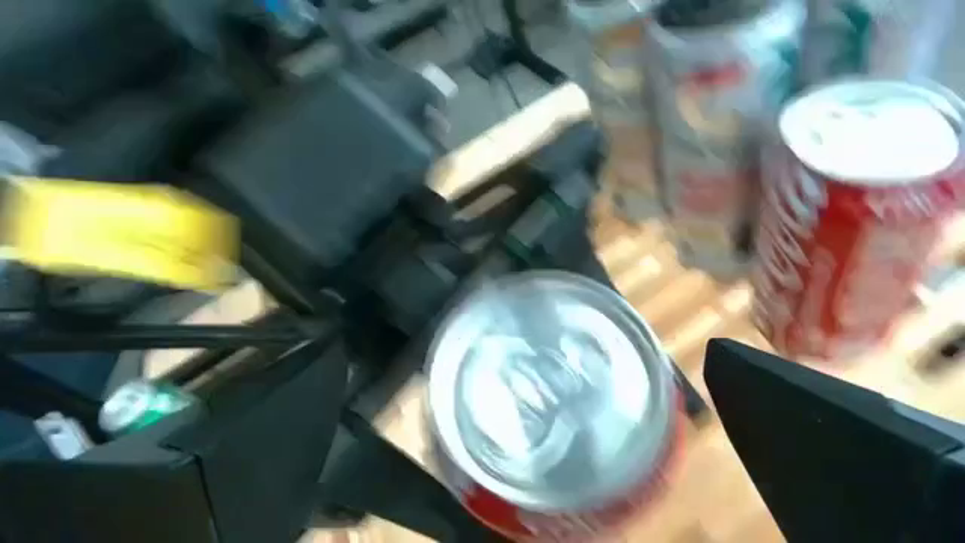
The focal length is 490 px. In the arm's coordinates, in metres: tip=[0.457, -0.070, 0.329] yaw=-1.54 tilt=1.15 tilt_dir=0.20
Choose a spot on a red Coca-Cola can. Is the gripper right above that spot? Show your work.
Red Coca-Cola can: at (863, 160)
Spot straight below the gripper: (564, 402)
Offset right in the picture ~ 0.109 m
Offset up in the picture ~ 0.080 m
Picture right, in the arm's axes = (cos(yaw), sin(yaw)) = (cos(-1.54), sin(-1.54)) = (0.031, -1.000)
Picture up, in the arm's axes = (-sin(yaw), cos(yaw)) = (1.000, 0.031)
Move = offset right * picture right + offset up * picture up = 0.109 * (0.031, -1.000) + 0.080 * (1.000, 0.031) = (0.083, -0.107) m
Goal = tip + move = (0.457, -0.070) + (0.083, -0.107) = (0.540, -0.177) m
Length of the move = sqrt(0.083**2 + (-0.107)**2) = 0.135 m
Lined up (within 0.02 m)? 0.135 >= 0.02, so no
